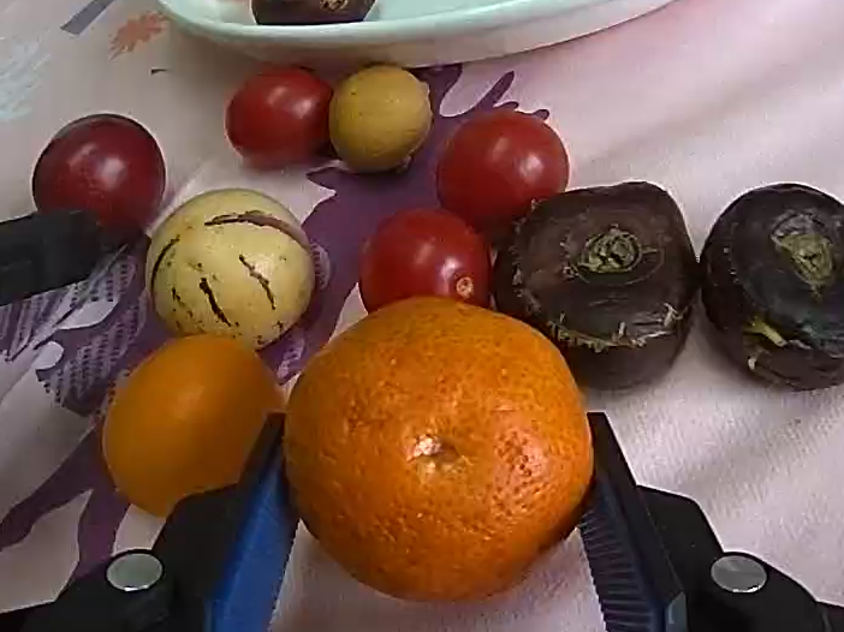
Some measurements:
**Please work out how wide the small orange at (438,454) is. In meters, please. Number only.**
0.046

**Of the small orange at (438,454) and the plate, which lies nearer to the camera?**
small orange

